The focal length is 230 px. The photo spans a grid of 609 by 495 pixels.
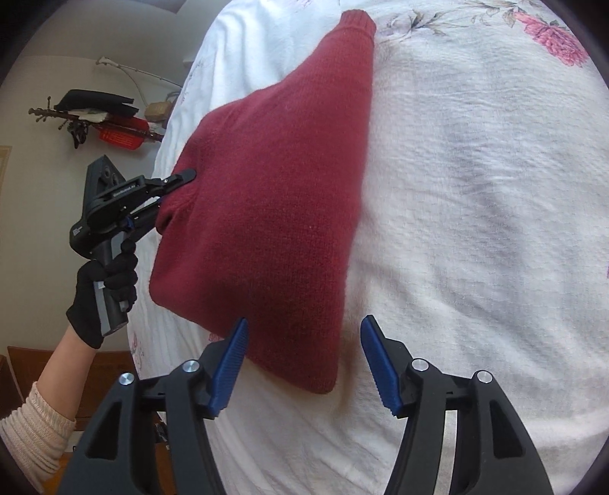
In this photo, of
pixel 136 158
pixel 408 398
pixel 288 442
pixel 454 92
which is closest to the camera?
pixel 408 398

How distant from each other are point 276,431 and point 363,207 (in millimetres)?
221

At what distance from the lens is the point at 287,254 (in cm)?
12.9

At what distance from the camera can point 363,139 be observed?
13.8 centimetres

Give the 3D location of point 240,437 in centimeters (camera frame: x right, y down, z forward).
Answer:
(-8.3, 23.1, 23.1)

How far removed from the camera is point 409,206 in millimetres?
131

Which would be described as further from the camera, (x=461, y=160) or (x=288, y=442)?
(x=288, y=442)

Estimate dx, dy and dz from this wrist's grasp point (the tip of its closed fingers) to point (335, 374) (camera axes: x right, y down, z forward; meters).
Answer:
(0.019, 0.036, 0.006)

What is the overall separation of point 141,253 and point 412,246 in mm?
710

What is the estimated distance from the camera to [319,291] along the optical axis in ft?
0.407

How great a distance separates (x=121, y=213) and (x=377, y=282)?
26.5 cm

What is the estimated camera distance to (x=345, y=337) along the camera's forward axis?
5.66 inches

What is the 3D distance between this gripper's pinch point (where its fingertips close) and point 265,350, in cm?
3.9

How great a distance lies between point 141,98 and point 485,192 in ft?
8.580

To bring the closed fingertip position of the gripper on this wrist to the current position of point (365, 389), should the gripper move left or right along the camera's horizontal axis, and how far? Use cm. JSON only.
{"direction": "right", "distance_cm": 3.7}

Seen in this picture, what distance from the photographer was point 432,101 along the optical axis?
122 mm

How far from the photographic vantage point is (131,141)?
4.494 feet

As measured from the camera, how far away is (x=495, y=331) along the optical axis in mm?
89

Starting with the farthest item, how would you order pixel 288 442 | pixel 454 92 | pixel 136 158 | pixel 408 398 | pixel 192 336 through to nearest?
pixel 136 158
pixel 192 336
pixel 288 442
pixel 454 92
pixel 408 398

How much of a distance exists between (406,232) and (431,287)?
36 mm

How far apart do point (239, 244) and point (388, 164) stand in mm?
112

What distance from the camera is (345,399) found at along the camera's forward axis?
0.136m

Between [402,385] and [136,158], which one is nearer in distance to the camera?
[402,385]

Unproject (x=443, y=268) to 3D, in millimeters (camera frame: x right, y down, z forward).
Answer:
(77, 5, 115)

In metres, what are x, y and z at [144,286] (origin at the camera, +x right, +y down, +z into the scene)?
(-0.430, 0.074, 0.518)

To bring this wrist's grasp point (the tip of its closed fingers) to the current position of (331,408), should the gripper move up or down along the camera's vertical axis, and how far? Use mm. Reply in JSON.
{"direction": "down", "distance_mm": 71}

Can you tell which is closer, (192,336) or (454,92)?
(454,92)
